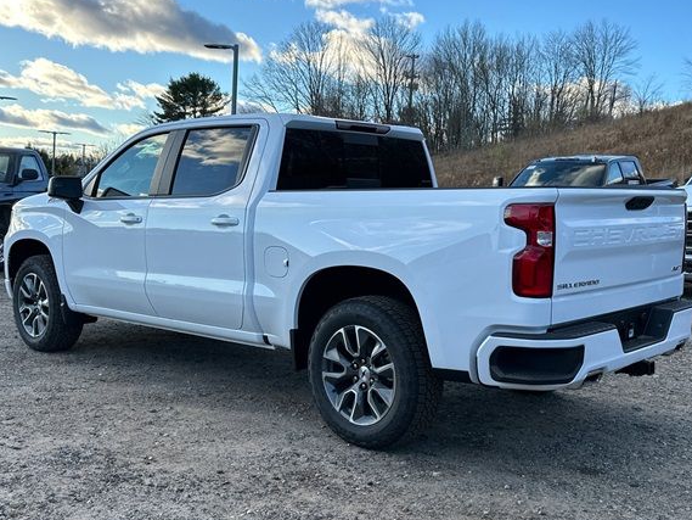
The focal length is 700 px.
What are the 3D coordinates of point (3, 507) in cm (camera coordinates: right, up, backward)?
(-159, -114, -328)

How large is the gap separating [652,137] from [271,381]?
96.3 feet

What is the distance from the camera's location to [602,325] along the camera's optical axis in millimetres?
3502

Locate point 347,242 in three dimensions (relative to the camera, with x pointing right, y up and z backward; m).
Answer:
(0.01, 0.10, -3.95)

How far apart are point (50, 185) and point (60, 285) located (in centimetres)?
86

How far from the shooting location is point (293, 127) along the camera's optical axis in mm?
4745

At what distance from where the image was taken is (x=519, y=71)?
51.8m

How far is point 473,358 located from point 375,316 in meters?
0.63

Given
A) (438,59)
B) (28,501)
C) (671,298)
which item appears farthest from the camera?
(438,59)

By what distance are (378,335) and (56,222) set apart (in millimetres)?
3467

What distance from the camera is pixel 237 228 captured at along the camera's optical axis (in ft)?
14.8

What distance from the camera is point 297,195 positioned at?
4.25m

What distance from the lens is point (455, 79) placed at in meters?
51.9

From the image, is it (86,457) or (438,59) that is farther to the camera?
(438,59)

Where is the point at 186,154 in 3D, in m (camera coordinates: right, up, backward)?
(-1.16, 0.77, -5.16)

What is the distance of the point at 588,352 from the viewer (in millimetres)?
3355

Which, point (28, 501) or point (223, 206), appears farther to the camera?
point (223, 206)

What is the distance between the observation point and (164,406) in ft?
15.8

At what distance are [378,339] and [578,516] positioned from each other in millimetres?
1328

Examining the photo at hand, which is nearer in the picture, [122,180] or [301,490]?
[301,490]

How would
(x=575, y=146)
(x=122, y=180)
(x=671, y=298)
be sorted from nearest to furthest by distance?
(x=671, y=298), (x=122, y=180), (x=575, y=146)

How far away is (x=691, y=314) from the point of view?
4238mm

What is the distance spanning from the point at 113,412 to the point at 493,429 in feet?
8.13
